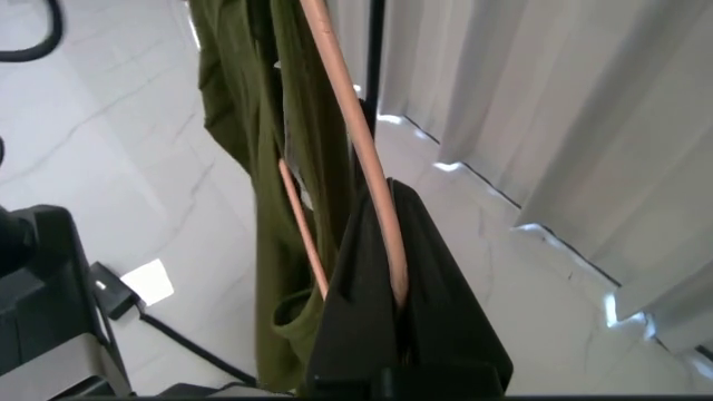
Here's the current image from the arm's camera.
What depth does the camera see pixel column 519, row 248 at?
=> 1.3 metres.
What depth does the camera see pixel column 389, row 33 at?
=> 1.5 metres.
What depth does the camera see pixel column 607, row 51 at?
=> 0.9 metres.
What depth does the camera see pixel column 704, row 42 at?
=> 0.8 metres.
